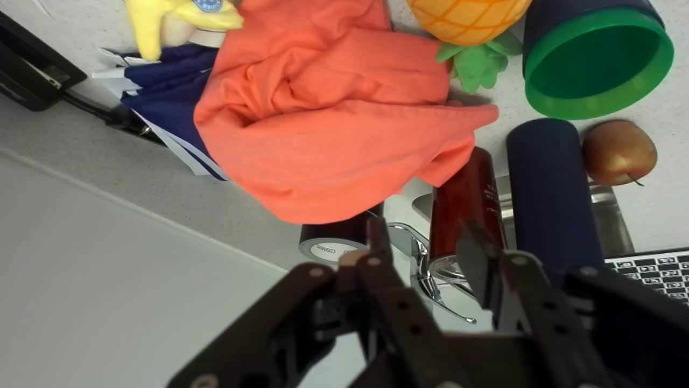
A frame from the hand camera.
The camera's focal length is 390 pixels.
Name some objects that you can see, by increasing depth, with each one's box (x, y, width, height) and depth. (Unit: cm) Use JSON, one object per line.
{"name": "pineapple toy", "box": [407, 0, 124, 94], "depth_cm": 25.2}
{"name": "green and blue cup", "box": [523, 0, 151, 120], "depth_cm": 28.1}
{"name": "orange cloth", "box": [194, 0, 304, 224], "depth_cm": 32.5}
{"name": "dark blue cylinder", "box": [507, 119, 96, 157], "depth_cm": 37.1}
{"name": "brown apple", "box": [582, 121, 75, 64], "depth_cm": 38.8}
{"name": "blue umbrella", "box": [121, 45, 106, 136], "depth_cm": 40.1}
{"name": "dark red bottle", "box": [430, 147, 74, 133], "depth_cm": 43.5}
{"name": "metal sink", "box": [412, 176, 223, 82], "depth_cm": 50.6}

